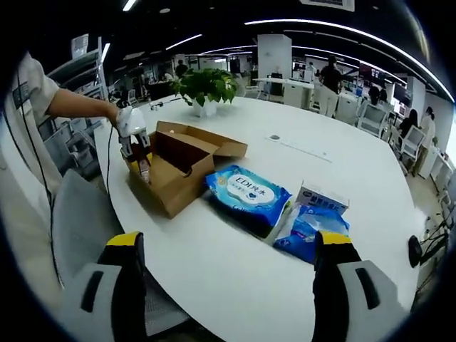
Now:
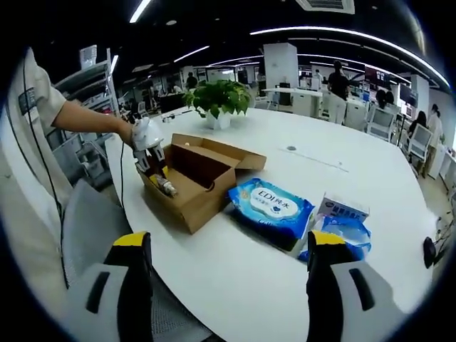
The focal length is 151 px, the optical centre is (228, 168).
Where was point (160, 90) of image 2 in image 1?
[151, 77]
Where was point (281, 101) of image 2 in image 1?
[272, 91]
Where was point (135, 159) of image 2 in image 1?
[120, 146]
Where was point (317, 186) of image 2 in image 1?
[297, 175]
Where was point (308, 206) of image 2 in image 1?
[284, 194]
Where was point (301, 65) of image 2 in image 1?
[294, 57]
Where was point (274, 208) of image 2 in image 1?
[250, 194]
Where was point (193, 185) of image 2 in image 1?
[173, 171]
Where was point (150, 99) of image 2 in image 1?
[141, 87]
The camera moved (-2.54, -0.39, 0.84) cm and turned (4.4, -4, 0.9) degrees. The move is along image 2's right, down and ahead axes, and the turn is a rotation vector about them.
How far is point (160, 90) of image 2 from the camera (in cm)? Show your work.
Same point in image 1: (151, 77)
Lens distortion: too large to triangulate
Depth by eye: about 517.1 cm
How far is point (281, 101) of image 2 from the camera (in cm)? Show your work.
Same point in image 1: (272, 91)
Lens distortion: too large to triangulate
Depth by eye: about 430.9 cm
